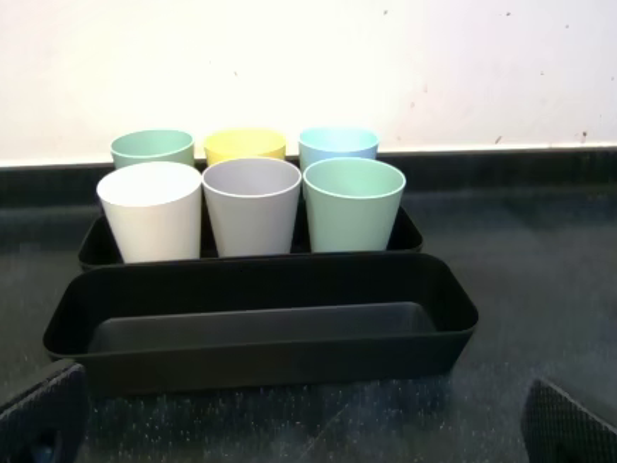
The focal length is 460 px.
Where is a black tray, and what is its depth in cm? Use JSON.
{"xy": [227, 323], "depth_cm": 34.9}
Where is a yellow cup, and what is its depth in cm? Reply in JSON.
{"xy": [268, 140], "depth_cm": 47.8}
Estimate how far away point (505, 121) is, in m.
0.549
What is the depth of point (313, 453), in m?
0.258
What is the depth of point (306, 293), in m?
0.357
